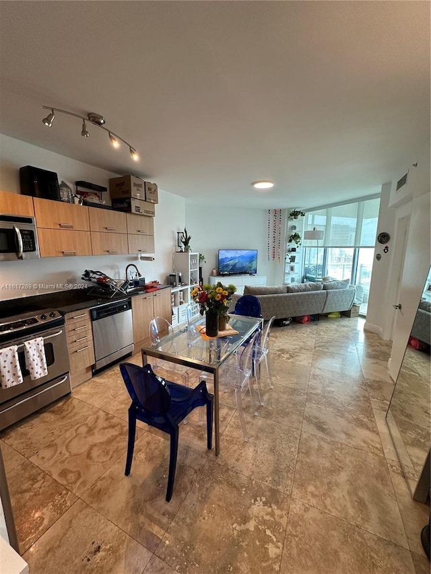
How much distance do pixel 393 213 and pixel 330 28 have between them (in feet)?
11.9

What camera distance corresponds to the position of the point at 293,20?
42.9 inches

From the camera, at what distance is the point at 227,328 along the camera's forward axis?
2.31 metres

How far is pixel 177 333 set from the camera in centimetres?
233

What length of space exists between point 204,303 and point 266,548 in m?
1.58

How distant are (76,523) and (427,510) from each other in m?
2.16

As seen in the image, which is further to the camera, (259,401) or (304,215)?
(304,215)

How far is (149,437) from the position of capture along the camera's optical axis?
6.44ft

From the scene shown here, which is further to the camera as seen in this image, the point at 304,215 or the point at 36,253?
the point at 304,215

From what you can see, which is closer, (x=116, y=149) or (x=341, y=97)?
(x=341, y=97)

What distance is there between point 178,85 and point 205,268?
515 centimetres

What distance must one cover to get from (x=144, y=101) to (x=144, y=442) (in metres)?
2.69

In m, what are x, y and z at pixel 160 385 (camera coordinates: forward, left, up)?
(1.30, 0.31, -0.56)

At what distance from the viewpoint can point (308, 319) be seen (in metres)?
4.84

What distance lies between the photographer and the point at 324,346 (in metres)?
3.65

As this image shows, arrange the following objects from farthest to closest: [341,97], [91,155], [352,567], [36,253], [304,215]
[304,215], [91,155], [36,253], [341,97], [352,567]

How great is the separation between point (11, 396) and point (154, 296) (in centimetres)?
205

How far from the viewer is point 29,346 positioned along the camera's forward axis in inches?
78.9

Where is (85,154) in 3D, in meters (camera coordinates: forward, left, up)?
(2.71, 1.55, 1.58)

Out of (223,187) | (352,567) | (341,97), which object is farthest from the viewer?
(223,187)

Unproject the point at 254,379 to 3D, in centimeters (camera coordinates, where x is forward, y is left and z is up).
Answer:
(264, -46, -108)

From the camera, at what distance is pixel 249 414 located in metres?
2.21

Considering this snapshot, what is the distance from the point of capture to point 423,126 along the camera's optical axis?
6.72 feet
